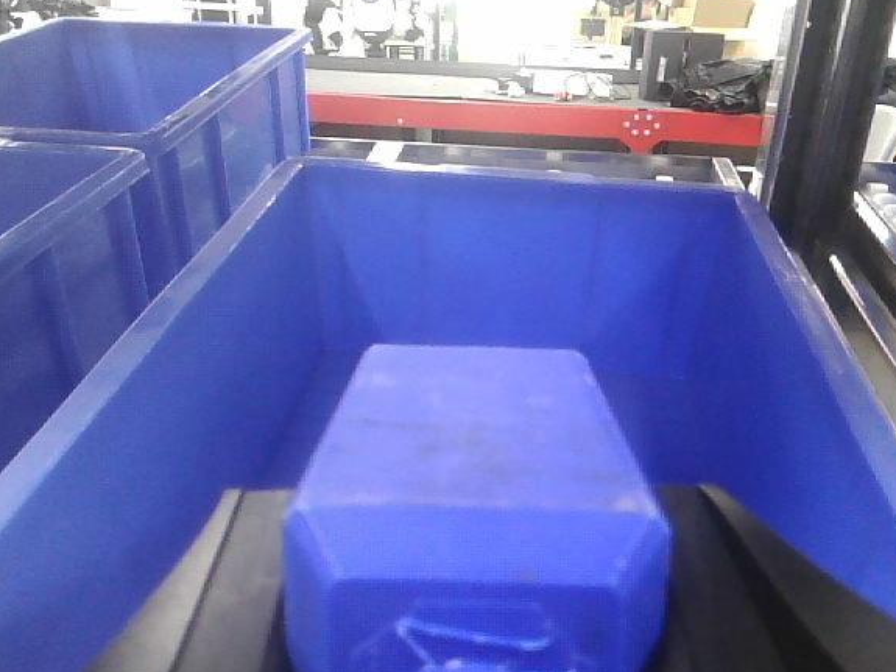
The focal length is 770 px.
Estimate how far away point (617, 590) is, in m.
0.07
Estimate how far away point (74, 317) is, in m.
0.53
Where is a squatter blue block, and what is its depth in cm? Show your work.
Location: (479, 527)
Opposite edges: (287, 537), (667, 537)
Apparent size = 667 - 287 = 380 px
Physical size ~ 3.7 cm
Distance from the camera = focal length * physical size / apparent size = 770 * 3.7 / 380 = 7.5 cm
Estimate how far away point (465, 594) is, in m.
0.07
